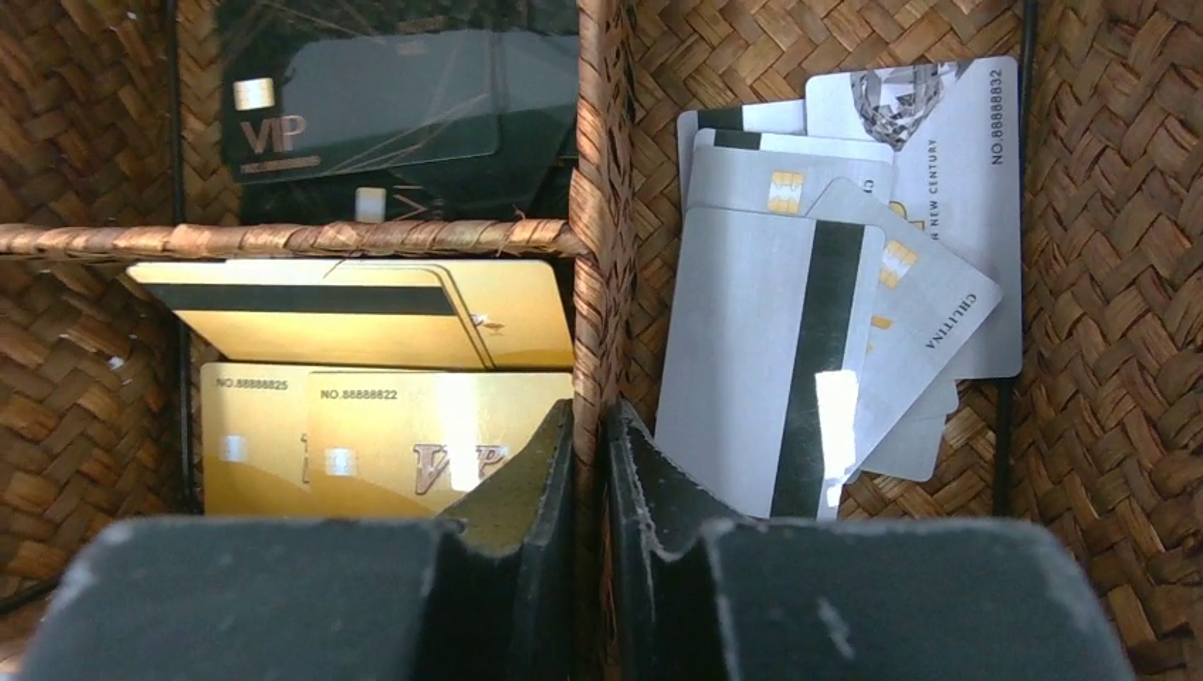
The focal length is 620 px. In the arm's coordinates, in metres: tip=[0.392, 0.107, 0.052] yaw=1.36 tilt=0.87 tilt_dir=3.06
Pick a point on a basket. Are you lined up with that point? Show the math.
Basket: at (1108, 412)
Where the gripper would land if lowered straight down: (591, 411)
Error right in the picture ≈ 0.112 m
Error up in the picture ≈ 0.003 m
Picture right, in the arm's axes = (cos(yaw), sin(yaw)) = (cos(1.36), sin(1.36)) = (0.209, 0.978)
Picture up, in the arm's axes = (-sin(yaw), cos(yaw)) = (-0.978, 0.209)
Move = error right × picture right + error up × picture up = 0.112 × (0.209, 0.978) + 0.003 × (-0.978, 0.209) = (0.020, 0.110) m
Target = tip + move = (0.392, 0.107) + (0.020, 0.110) = (0.412, 0.217) m
Length of the move = √(0.020² + 0.110²) = 0.112 m
Lined up (within 0.02 m)? 0.112 ≥ 0.02, so no
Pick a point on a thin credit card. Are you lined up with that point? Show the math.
Thin credit card: at (775, 270)
Where the gripper would land if lowered straight down: (591, 411)
Error right in the picture ≈ 0.048 m
Error up in the picture ≈ 0.037 m
Picture right, in the arm's axes = (cos(yaw), sin(yaw)) = (cos(1.36), sin(1.36)) = (0.209, 0.978)
Picture up, in the arm's axes = (-sin(yaw), cos(yaw)) = (-0.978, 0.209)
Move = error right × picture right + error up × picture up = 0.048 × (0.209, 0.978) + 0.037 × (-0.978, 0.209) = (-0.026, 0.055) m
Target = tip + move = (0.392, 0.107) + (-0.026, 0.055) = (0.366, 0.162) m
Length of the move = √((-0.026)² + 0.055²) = 0.061 m
Lined up (within 0.02 m)? 0.061 ≥ 0.02, so no
